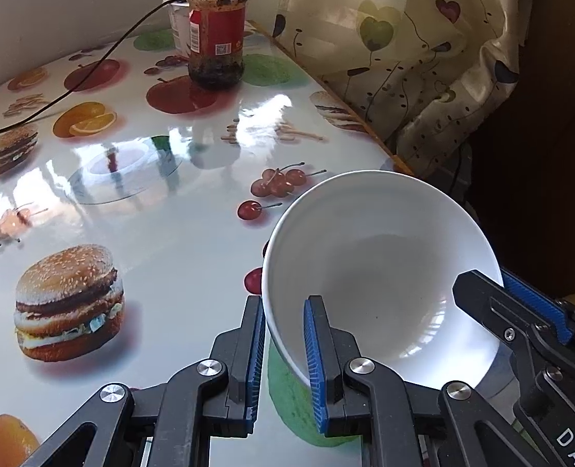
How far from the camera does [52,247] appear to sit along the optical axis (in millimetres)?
194

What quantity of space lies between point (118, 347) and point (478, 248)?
21.1 cm

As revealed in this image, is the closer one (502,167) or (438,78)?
(438,78)

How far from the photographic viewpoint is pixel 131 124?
0.274 m

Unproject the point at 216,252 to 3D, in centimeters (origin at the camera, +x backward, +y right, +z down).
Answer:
(-21.5, -4.9, 1.3)

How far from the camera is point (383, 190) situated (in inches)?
5.76

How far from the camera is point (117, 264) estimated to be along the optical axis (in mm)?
197

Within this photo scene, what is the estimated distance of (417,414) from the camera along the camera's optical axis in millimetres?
65

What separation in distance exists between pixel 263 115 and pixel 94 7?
35.0 cm

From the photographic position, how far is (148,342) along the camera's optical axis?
0.174m

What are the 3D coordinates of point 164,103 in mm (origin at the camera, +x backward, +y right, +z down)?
(-299, -131, -138)

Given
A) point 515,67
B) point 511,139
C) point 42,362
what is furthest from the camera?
point 511,139

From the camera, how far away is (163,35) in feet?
1.307

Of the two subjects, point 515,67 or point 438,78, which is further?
point 438,78

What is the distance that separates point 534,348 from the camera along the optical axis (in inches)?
3.09

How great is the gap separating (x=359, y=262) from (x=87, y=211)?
8.12 inches

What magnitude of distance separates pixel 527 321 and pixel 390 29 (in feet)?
1.322
